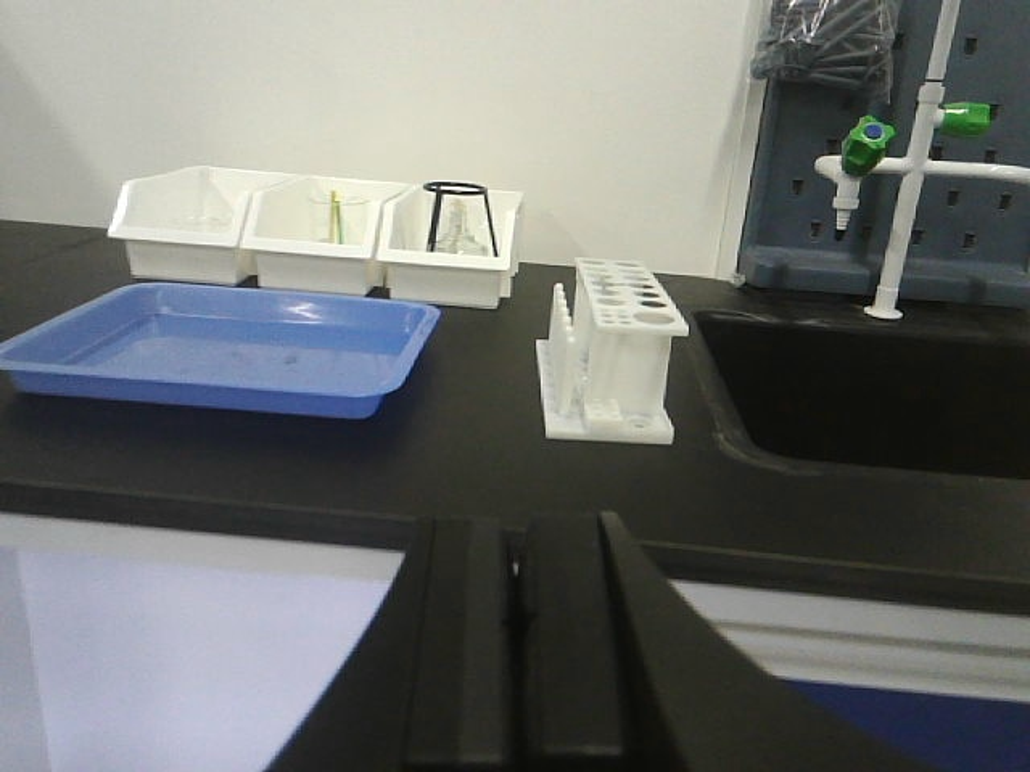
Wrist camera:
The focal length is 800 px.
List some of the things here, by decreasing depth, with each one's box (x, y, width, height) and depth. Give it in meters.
- dark pegboard drying rack: [739, 0, 291, 307]; 1.105 m
- white plastic bin: [241, 177, 169, 117]; 1.076 m
- white plastic bin: [108, 166, 185, 119]; 1.051 m
- clear plastic bag: [750, 0, 151, 101]; 0.984 m
- black sink: [694, 312, 336, 167]; 0.981 m
- white lab faucet: [814, 0, 216, 320]; 0.949 m
- white plastic bin: [378, 187, 145, 122]; 0.927 m
- blue plastic tray: [0, 283, 439, 135]; 0.761 m
- white test tube rack: [536, 259, 153, 185]; 0.622 m

